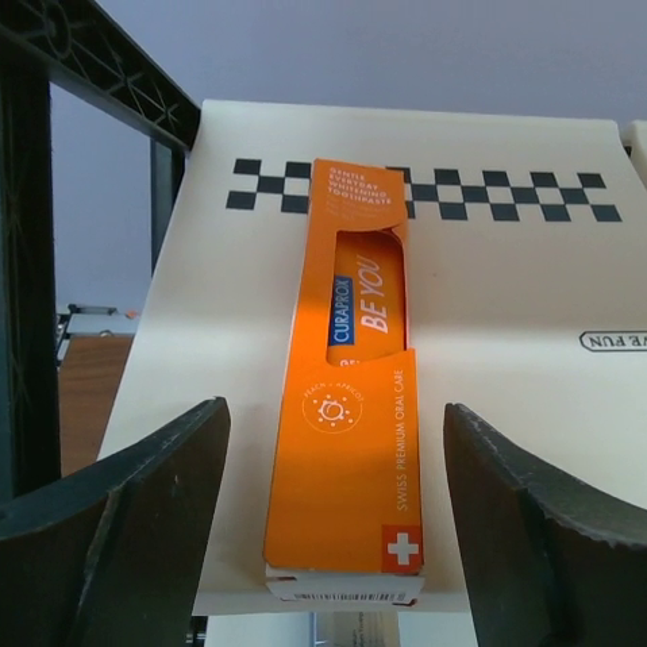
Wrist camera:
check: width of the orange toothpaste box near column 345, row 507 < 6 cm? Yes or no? yes
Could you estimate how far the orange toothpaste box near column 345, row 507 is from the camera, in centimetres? approx. 12.2 cm
